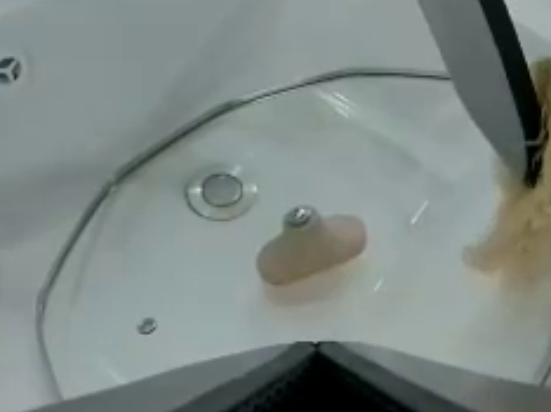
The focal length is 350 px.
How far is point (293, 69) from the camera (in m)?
0.357
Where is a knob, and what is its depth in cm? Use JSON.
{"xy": [314, 255], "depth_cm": 23.1}
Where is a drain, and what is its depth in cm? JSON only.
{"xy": [217, 191], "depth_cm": 29.7}
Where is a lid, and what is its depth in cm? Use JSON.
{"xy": [170, 278], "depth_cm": 24.0}
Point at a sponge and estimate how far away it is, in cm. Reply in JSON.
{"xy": [547, 196], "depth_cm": 9.4}
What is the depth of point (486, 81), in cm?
10.8
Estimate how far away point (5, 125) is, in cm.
18.3
